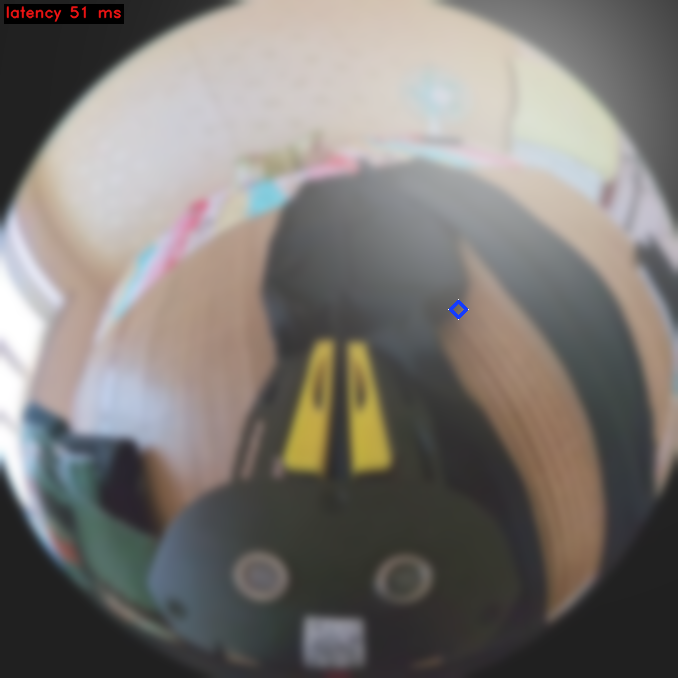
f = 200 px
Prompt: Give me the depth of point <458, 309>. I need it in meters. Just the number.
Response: 0.269

